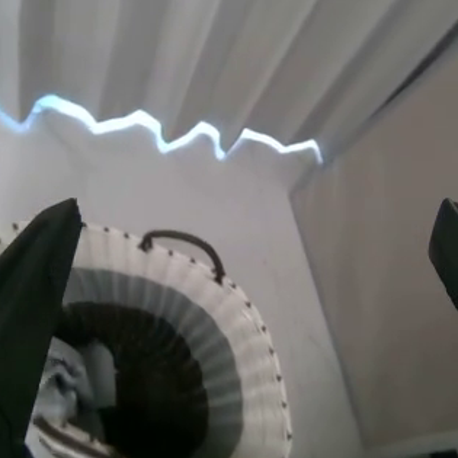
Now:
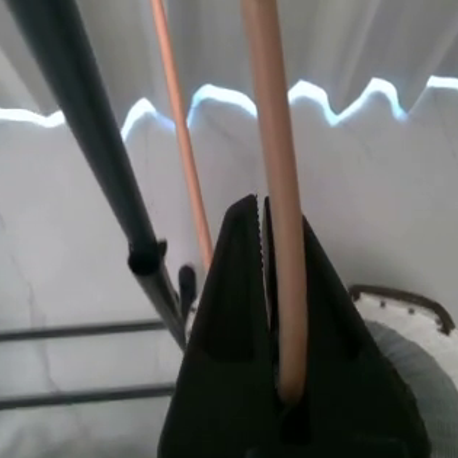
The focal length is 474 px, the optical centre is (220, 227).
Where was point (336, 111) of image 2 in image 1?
[166, 140]
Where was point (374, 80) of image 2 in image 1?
[202, 123]
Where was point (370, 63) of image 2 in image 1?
[196, 103]
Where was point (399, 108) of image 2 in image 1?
[220, 150]
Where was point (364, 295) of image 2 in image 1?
[156, 244]
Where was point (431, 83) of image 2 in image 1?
[246, 134]
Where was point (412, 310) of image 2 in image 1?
[193, 259]
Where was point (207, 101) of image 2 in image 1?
[50, 110]
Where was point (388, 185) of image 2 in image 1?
[204, 208]
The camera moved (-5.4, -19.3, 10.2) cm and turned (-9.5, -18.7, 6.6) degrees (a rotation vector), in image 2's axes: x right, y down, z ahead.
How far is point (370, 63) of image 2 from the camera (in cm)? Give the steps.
In image 1: (196, 103)
Lens distortion: small
Without the rotation = (196, 103) rotated by (9.5, 18.7, -6.6) degrees = (337, 3)
Parallax in y = 3 − 63 = -60 px
Pixels from centre = 3 − 227 = -224 px
Depth = (focal length × move down − pixels from centre × move ahead) ÷ parallax = (474 × (-19.3) − (-224) × 10.2) ÷ (-60) = (-9148.2 − (-2284.8)) ÷ (-60) = -6863.4 ÷ (-60) = 114.4 cm
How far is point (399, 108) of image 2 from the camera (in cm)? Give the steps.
In image 1: (220, 150)
Lens distortion: small
Without the rotation = (220, 150) rotated by (9.5, 18.7, -6.6) degrees = (369, 50)
Parallax in y = 50 − 108 = -58 px
Pixels from centre = 50 − 227 = -177 px
Depth = (focal length × move down − pixels from centre × move ahead) ÷ parallax = (474 × (-19.3) − (-177) × 10.2) ÷ (-58) = (-9148.2 − (-1805.4)) ÷ (-58) = -7342.8 ÷ (-58) = 126.6 cm
